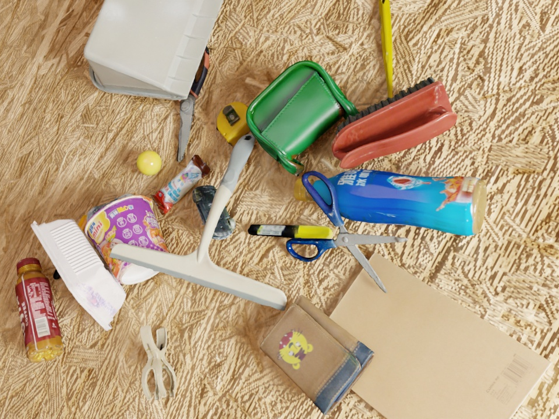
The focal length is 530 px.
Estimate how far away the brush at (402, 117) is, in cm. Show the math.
Opposite edges: (333, 155), (449, 98)
Real size across the view ≈ 15.6 cm
Size in pixels = √((449 - 333)² + (155 - 98)²) = 129 px
Distance = focal length × real size / size in pixels = 530 × 15.6 / 129 = 64.1 cm
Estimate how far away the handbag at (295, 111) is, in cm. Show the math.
Opposite edges: (262, 148), (332, 78)
Real size across the view ≈ 13.5 cm
Size in pixels = √((332 - 262)² + (148 - 78)²) = 99 px
Distance = focal length × real size / size in pixels = 530 × 13.5 / 99 = 72.3 cm
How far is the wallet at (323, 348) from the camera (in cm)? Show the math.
Opposite edges: (274, 324), (351, 386)
Real size across the view ≈ 11.6 cm
Size in pixels = √((351 - 274)² + (386 - 324)²) = 99 px
Distance = focal length × real size / size in pixels = 530 × 11.6 / 99 = 62.1 cm
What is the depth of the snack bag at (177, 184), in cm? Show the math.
Opposite edges: (157, 206), (204, 162)
Real size across the view ≈ 9.9 cm
Size in pixels = √((204 - 157)² + (206 - 162)²) = 64 px
Distance = focal length × real size / size in pixels = 530 × 9.9 / 64 = 82.0 cm
